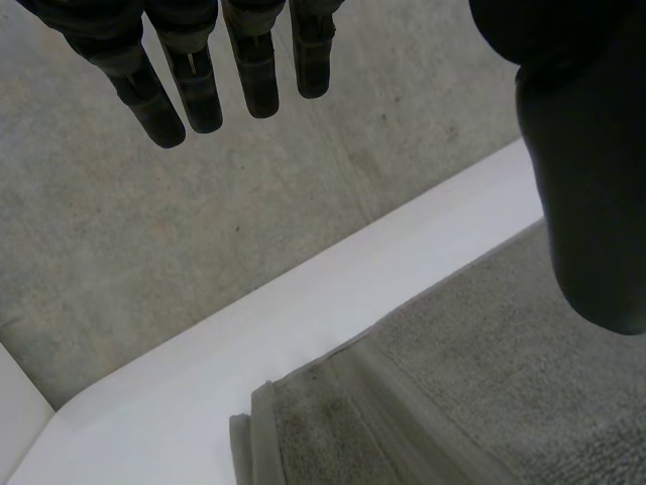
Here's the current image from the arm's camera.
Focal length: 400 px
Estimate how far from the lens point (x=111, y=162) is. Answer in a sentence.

The distance from the camera to point (x=111, y=162) comes out to 0.565 metres.

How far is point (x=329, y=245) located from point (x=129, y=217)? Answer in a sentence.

Point (x=129, y=217) lies at a distance from point (x=329, y=245) of about 0.312 metres.

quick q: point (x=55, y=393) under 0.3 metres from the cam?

nope

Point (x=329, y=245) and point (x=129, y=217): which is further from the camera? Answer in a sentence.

In terms of distance to the camera, between point (x=329, y=245) and point (x=129, y=217) the larger belongs to point (x=329, y=245).

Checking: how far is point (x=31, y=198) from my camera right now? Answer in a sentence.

The distance from the camera to point (x=31, y=198) comes out to 0.542 metres.

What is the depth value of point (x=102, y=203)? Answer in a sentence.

The camera is separated from point (x=102, y=203) by 0.567 metres.

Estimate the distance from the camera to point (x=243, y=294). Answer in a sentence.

The camera is separated from point (x=243, y=294) by 0.640 metres.

